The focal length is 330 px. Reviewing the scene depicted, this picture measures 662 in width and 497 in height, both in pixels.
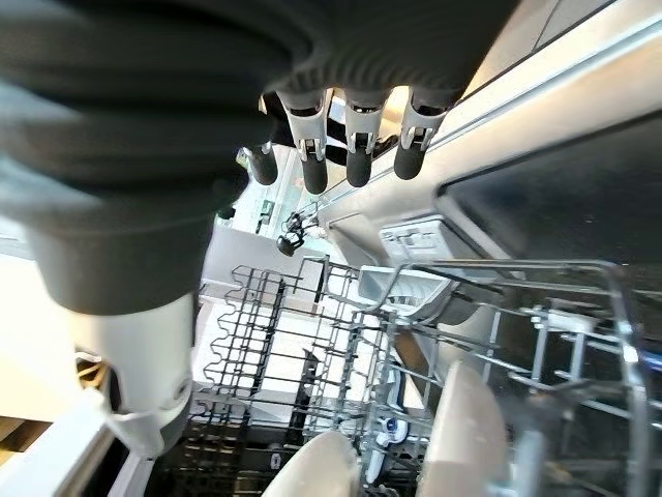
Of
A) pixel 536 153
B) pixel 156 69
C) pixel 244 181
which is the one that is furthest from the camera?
pixel 536 153

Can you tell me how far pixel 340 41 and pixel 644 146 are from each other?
0.18m

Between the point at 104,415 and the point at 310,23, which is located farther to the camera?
the point at 104,415

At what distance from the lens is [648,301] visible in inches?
8.49

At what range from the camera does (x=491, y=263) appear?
235mm

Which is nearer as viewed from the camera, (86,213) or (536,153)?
(86,213)

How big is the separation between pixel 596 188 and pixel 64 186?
244 millimetres

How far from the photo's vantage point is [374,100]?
118mm

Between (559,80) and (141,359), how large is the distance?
215mm

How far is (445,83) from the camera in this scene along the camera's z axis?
82mm

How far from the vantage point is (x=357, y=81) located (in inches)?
3.09

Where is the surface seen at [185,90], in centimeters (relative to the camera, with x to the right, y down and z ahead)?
(-2.0, -2.7, 5.1)

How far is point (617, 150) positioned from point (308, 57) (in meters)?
0.19

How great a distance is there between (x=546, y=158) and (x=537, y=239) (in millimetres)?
77

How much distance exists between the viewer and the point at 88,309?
6.5 centimetres

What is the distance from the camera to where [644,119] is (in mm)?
147

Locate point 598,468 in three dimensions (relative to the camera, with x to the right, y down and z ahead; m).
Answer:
(0.182, 0.131, 0.207)

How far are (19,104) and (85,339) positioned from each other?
0.05 meters

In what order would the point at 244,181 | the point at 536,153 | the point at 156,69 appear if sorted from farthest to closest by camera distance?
the point at 536,153
the point at 244,181
the point at 156,69

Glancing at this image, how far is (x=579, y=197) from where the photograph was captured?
0.649 ft

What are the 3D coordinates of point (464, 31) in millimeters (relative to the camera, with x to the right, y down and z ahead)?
(30, -46, 65)

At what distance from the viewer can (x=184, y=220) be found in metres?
0.06

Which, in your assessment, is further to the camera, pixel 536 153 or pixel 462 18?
pixel 536 153
